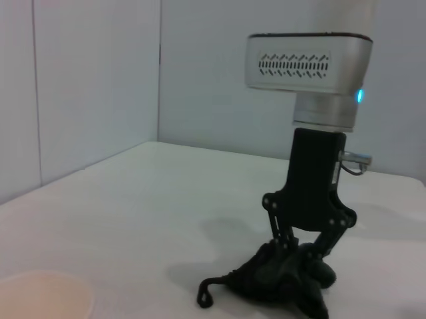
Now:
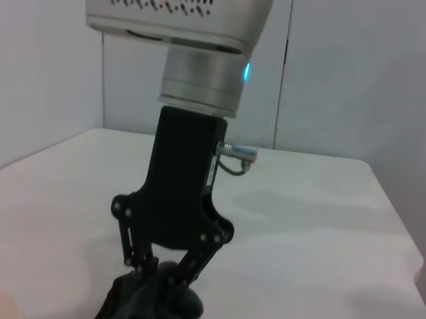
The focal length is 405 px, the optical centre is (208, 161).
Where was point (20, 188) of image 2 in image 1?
[85, 194]
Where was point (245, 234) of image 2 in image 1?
hidden
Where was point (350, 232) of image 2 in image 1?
[401, 247]
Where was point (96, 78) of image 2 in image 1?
[152, 94]
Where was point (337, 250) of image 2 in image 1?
[387, 265]
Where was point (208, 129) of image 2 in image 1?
moved
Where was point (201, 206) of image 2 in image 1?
moved
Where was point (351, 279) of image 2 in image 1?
[401, 292]
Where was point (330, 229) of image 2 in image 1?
[380, 244]
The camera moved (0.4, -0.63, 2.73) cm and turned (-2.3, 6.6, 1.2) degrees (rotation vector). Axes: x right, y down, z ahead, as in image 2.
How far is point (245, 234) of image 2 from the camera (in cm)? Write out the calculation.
In image 1: hidden, so can't triangulate
Depth by eye ≈ 49.1 cm
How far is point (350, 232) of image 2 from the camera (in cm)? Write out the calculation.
In image 1: (401, 247)
Lens distortion: small
With the camera's turn undone = (401, 247) rotated by (2.3, -6.6, -1.2) degrees = (347, 223)
Parallax in y = 223 - 232 = -9 px, too small to triangulate
Depth by eye ≈ 52.1 cm
